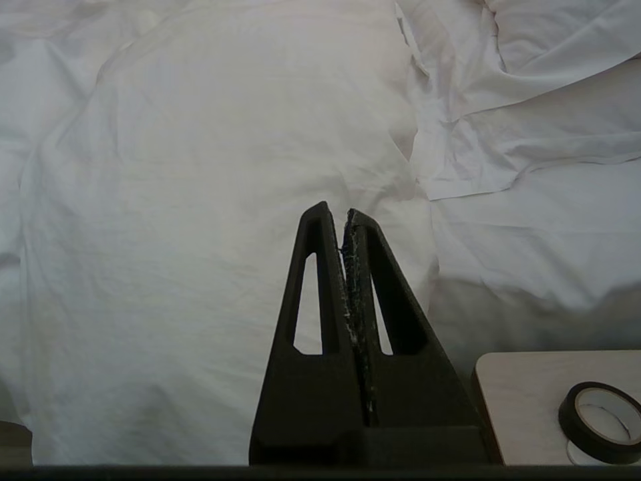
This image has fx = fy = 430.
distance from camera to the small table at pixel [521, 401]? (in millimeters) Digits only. 345
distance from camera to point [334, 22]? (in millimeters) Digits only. 482
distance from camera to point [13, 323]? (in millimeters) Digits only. 337
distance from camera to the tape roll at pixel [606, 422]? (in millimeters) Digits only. 321
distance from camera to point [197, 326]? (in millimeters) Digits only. 297
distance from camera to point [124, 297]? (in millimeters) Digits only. 306
